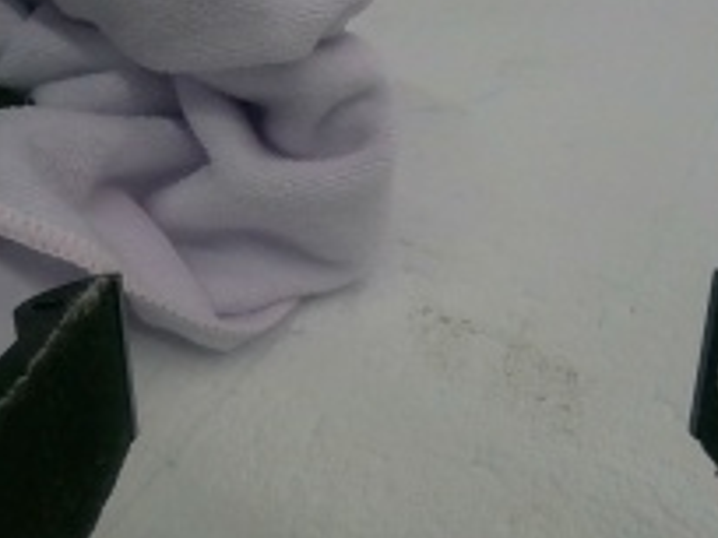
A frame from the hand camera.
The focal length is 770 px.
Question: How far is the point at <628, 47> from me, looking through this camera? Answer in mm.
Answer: Somewhere near 303 millimetres.

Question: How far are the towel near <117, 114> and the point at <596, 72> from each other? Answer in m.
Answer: Somewhere around 0.182 metres.

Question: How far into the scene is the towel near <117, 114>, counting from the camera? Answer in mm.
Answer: The camera is 192 millimetres from the towel near <117, 114>.

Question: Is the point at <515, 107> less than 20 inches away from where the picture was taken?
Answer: Yep.

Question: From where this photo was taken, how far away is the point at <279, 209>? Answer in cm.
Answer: I'd estimate 19.1 centimetres.

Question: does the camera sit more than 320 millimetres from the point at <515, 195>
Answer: Nope.

